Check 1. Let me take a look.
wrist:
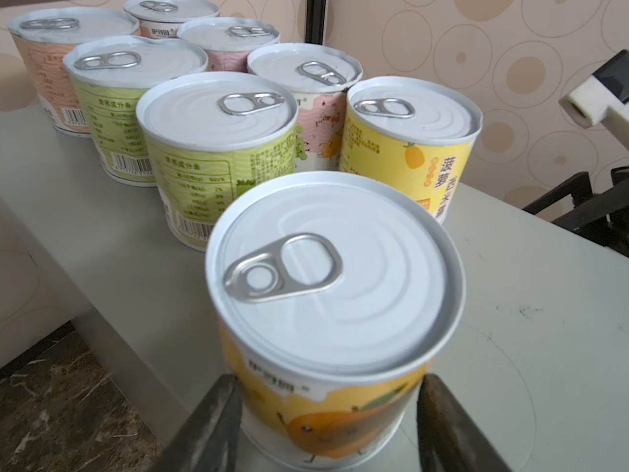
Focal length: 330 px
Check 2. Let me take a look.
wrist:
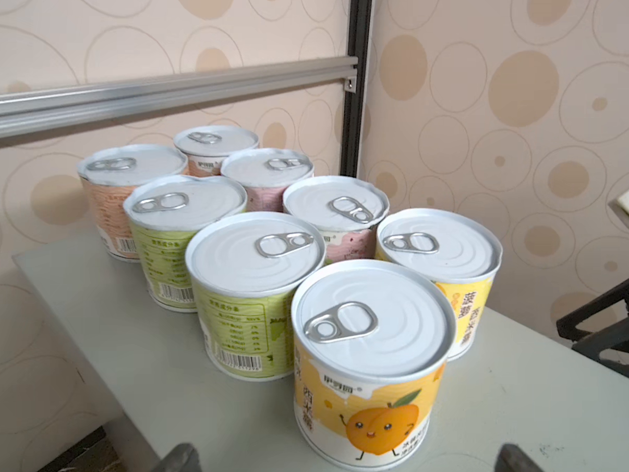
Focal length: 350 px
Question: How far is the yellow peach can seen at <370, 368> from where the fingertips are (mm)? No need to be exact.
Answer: Roughly 46 millimetres.

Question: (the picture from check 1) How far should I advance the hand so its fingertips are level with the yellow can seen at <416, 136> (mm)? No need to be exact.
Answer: That'd be 96 millimetres.

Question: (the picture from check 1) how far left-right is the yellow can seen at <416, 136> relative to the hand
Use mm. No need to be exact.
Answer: 46 millimetres right or so.

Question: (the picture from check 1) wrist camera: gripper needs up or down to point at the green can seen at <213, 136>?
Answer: That's a move up.

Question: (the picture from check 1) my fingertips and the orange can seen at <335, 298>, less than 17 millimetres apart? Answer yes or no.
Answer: no

